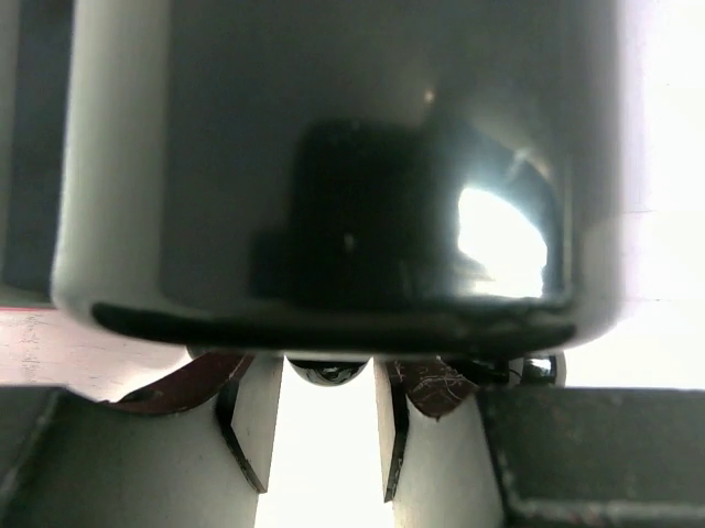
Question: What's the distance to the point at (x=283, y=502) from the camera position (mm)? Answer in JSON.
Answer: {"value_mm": 255}

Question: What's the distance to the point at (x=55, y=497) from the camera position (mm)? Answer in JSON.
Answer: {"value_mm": 39}

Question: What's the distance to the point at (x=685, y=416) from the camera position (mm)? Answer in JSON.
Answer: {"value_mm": 32}

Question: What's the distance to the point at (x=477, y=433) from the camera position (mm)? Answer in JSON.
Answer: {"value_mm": 42}

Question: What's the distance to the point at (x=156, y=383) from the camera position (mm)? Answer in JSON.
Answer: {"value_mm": 82}

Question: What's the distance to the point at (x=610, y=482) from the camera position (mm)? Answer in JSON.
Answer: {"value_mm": 29}

